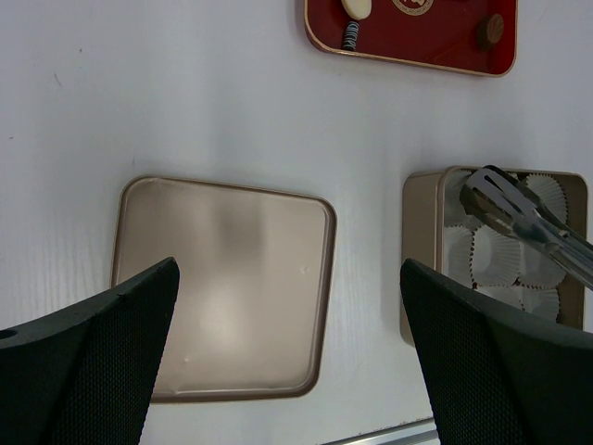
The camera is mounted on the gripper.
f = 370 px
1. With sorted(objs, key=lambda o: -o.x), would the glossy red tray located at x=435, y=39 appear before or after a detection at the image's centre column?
before
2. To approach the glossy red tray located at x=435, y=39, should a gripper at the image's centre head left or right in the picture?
right
